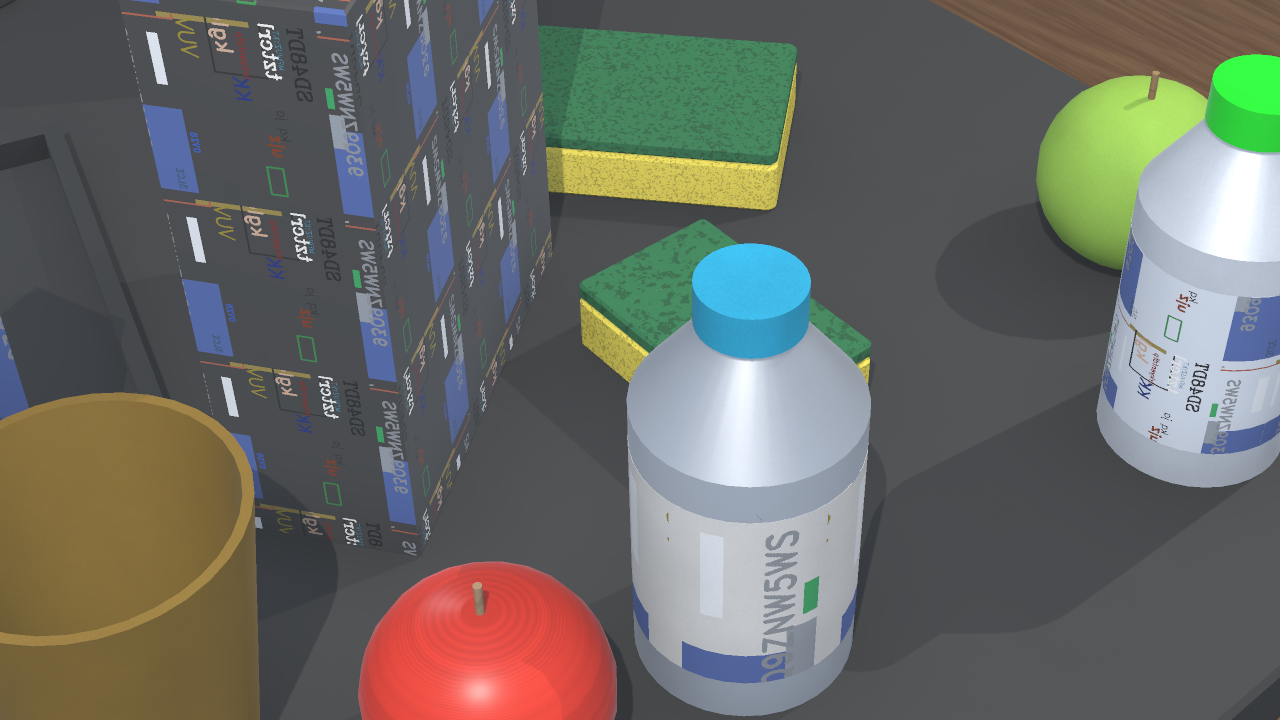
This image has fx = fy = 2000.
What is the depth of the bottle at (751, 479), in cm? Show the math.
Real size: about 6.3 cm
Edge pixels: (629, 479), (865, 479)
Size in pixels = 865 - 629 = 236 px
Distance from the camera = focal length * real size / size in pixels = 2000 * 6.3 / 236 = 53.4 cm
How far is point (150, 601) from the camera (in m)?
0.569
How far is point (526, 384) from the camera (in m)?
0.677
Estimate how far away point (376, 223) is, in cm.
53.3
